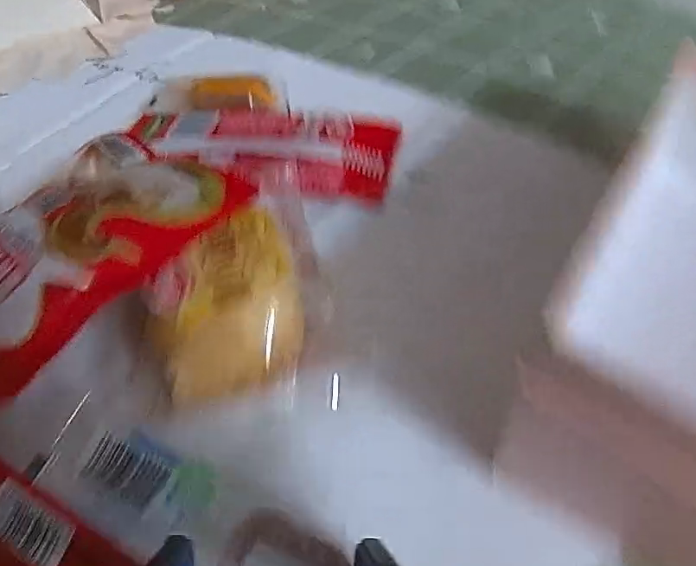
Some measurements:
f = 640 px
Question: Where along the depth axis is the point at [495, 485], counting from the camera?
(A) 37 cm (B) 78 cm (C) 18 cm (D) 8 cm
Answer: C

Question: Distance of the point at [334, 565] relative to the point at [495, 485]?
(A) 3 cm (B) 5 cm
Answer: B

Question: Tell me if the point at [484, 160] is nearer to the camera than 47 cm.
(A) No (B) Yes
Answer: B

